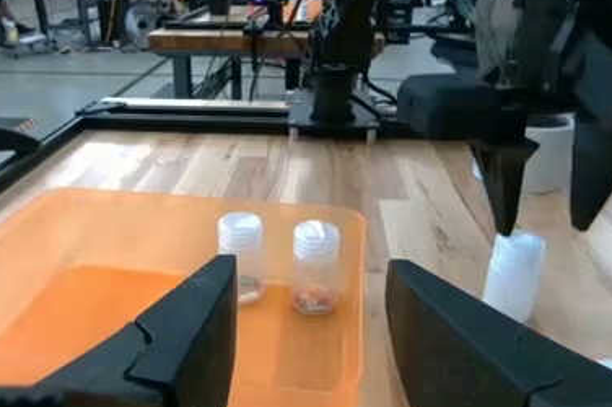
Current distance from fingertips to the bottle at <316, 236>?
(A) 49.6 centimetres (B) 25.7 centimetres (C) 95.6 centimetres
(B)
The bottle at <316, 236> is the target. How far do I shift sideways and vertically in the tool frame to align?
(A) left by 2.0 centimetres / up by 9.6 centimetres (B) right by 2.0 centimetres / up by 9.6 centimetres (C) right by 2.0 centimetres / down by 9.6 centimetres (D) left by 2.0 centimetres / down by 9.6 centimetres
(C)
